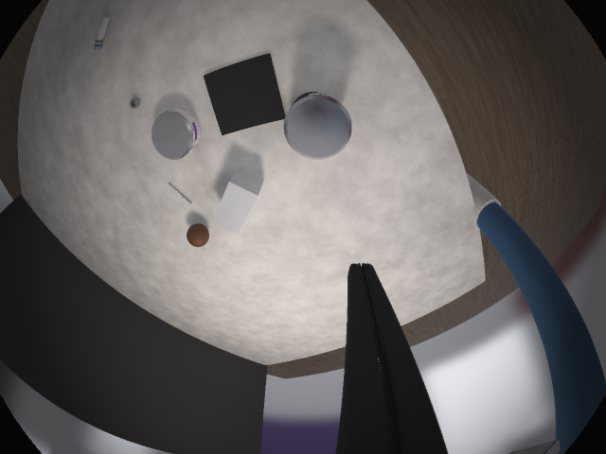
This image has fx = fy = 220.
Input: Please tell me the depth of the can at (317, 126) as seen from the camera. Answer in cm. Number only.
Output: 20.9
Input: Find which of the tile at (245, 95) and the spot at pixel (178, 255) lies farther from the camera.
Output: spot at pixel (178, 255)
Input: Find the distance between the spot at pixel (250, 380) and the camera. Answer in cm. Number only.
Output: 92.8
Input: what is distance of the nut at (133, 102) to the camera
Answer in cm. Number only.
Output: 25.5
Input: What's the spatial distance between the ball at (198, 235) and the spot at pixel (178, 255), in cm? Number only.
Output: 16.5
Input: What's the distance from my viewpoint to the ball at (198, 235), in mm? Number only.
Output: 395
